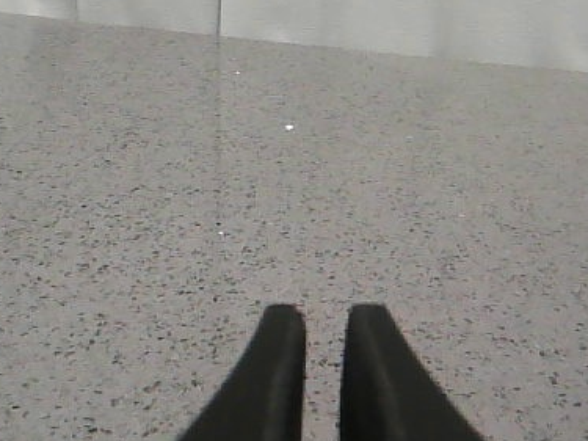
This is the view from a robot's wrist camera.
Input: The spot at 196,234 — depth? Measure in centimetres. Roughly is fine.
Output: 34
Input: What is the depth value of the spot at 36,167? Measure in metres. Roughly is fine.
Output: 0.39
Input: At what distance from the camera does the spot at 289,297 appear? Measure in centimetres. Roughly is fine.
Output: 30
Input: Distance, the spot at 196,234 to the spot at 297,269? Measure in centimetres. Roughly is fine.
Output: 5
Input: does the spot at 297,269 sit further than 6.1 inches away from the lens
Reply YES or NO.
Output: YES
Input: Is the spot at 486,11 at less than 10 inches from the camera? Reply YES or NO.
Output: NO
